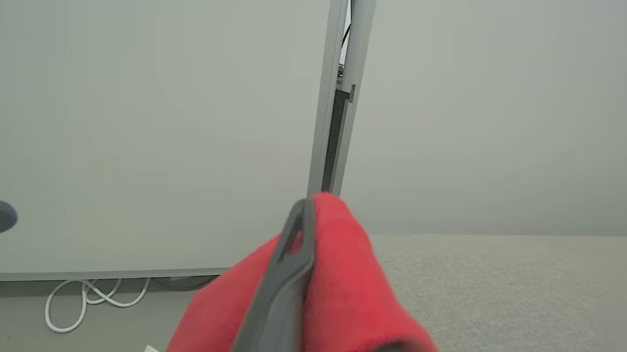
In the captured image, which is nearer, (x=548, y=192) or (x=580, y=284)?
(x=580, y=284)

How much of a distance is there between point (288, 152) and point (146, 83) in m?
0.270

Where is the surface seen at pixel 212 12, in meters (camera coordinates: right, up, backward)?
(-0.160, 0.260, -0.557)

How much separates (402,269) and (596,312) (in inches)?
7.77

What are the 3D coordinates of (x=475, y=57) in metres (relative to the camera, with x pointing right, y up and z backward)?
(0.309, 0.227, -0.659)

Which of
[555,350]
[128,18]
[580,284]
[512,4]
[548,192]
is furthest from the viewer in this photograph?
[548,192]

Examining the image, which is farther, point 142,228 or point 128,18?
point 142,228

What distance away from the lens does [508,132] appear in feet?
2.445

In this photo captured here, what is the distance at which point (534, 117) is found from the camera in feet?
2.422

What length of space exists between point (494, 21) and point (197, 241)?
2.378ft

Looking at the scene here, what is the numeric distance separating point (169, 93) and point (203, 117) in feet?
0.221

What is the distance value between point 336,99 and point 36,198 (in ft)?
1.910

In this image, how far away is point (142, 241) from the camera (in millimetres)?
699

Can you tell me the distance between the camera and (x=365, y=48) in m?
0.623

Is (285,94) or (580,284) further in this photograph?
(285,94)

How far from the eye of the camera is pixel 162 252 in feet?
2.358

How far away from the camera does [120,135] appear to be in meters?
0.606

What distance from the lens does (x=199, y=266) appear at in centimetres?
74.9

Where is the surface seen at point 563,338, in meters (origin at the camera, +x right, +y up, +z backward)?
(0.226, -0.147, -0.293)

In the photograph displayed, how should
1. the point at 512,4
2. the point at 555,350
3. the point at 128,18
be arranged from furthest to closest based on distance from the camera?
the point at 512,4 → the point at 128,18 → the point at 555,350

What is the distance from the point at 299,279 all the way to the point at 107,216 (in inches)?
28.12

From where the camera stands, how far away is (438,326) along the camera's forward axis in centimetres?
30.2

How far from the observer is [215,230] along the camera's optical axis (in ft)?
2.365
